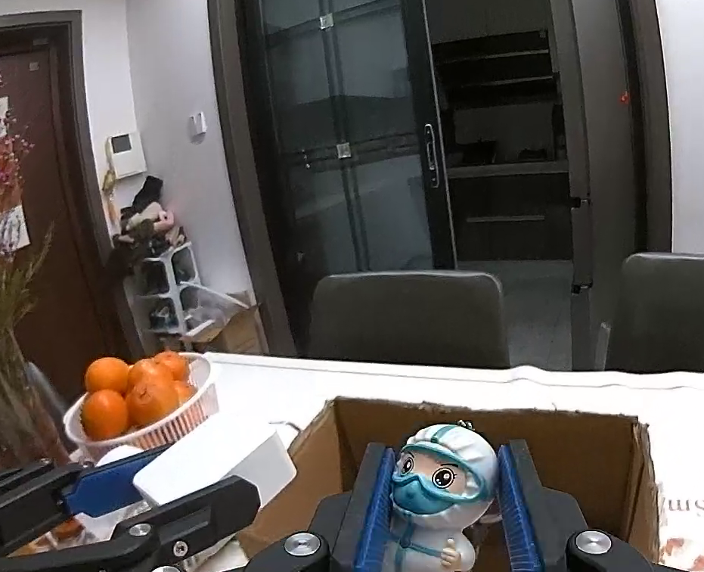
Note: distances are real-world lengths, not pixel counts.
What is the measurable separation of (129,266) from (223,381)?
54.18 inches

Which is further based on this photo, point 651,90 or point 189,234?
point 189,234

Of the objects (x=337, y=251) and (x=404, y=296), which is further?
(x=337, y=251)

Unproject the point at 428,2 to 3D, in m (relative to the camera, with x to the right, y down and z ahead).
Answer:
(0.461, -2.154, 3.027)

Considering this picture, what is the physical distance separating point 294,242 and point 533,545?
186.9 centimetres

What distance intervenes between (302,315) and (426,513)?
1.94m

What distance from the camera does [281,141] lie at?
177.5 cm

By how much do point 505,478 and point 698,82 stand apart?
1384mm

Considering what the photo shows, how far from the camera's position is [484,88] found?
3.14 meters

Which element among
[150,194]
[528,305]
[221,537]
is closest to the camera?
[221,537]

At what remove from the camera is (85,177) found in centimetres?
175.6

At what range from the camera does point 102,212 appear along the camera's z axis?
1.85m

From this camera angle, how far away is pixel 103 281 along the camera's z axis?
1888 millimetres

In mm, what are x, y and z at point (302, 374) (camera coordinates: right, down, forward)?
(-82, 142, 750)

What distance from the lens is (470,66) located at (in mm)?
3092

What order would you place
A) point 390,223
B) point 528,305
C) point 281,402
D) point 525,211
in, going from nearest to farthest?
point 281,402
point 390,223
point 528,305
point 525,211

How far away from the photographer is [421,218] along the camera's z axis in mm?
1613

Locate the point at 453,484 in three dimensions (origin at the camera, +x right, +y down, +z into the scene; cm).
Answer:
(2.4, 4.9, 10.5)

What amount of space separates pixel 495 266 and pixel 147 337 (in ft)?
7.98

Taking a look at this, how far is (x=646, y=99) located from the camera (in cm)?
105.6

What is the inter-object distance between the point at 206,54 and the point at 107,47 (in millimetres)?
604

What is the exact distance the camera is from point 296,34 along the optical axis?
5.228 ft

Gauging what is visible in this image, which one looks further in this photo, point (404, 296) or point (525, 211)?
point (525, 211)
